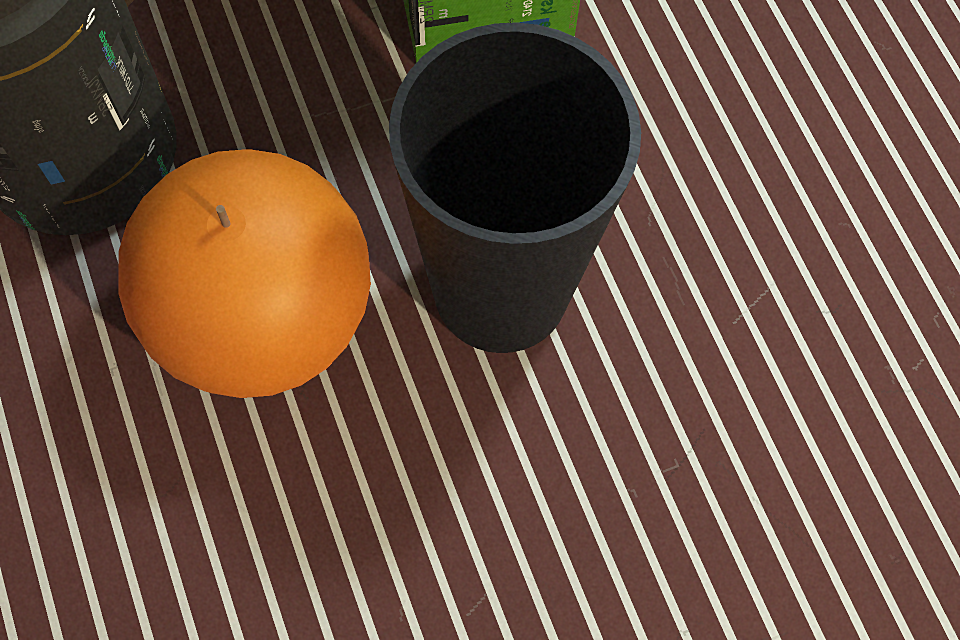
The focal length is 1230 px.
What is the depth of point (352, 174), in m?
0.46
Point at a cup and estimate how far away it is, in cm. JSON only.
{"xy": [511, 169], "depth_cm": 41.0}
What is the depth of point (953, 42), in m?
0.48
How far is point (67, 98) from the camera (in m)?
0.37
